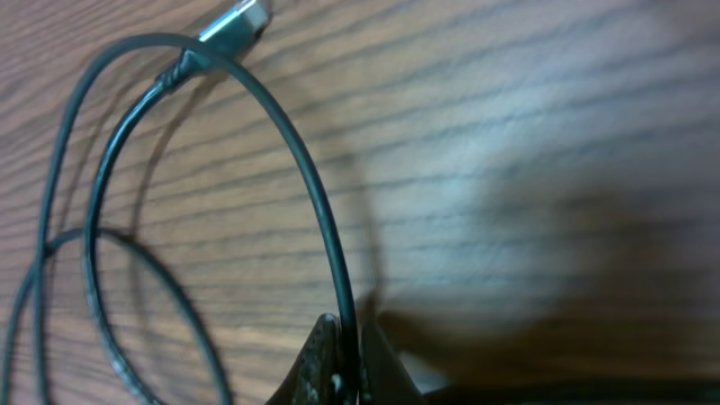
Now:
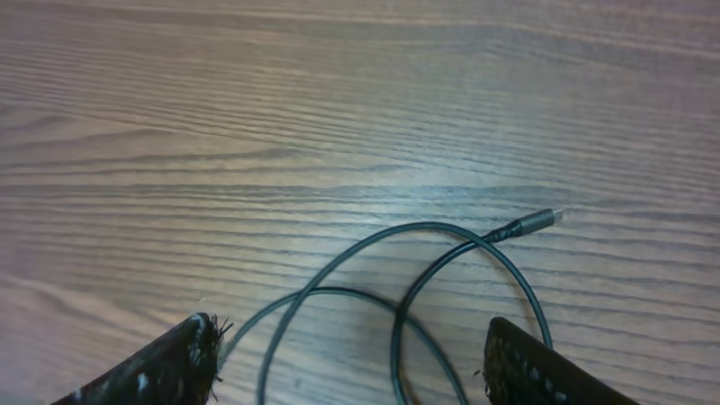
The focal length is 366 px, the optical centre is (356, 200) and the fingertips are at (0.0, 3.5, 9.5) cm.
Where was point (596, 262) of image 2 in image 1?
[349, 68]
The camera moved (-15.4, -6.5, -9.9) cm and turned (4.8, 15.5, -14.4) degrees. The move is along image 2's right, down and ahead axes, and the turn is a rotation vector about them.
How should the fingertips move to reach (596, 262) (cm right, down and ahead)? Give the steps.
Same point in image 1: (349, 68)
Lens distortion: small
Without the rotation = (349, 68) rotated by (-4.8, -15.5, 14.4) degrees = (280, 88)
Disparity in x = 280 − 596 = -316 px
Pixels from centre = 280 − 356 = -76 px
Depth = (focal length × move right − pixels from centre × move ahead) ÷ disparity = (366 × (-15.4) − (-76) × (-9.9)) ÷ (-316) = (-5636.4 − 752.4) ÷ (-316) = -6388.8 ÷ (-316) = 20.2 cm
Right of the camera ≈ 13.4 cm
Down from the camera ≈ 3.4 cm
From the fingertips = (right, down, depth) − fingertips = (13.4, 3.4, 20.2) − (0.0, 3.5, 9.5) = (13.4, -0.1, 10.7) cm
Between the fingers? no
